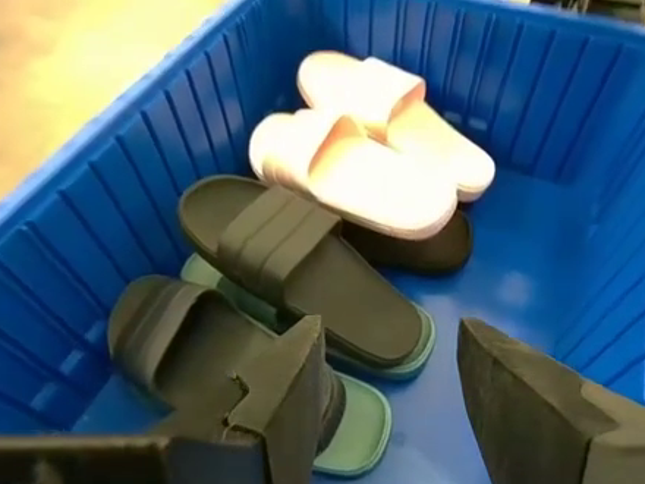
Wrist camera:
[request] If I drew a straight line from the point at (98,385) to the point at (232,251), how long would it be, in centimeters? Reply in plain English.
[reply] About 19cm.
[request] the point at (107,44) or the point at (98,385) nearer to camera
Reply in plain English.
[reply] It's the point at (98,385).
[request] Depth to the point at (232,251), please. Answer in centimeters. Reply in plain English.
[reply] That's 38cm.
[request] How far does the camera sit from the point at (295,128), in centimeters? Reply in plain English.
[reply] About 49cm from the camera.
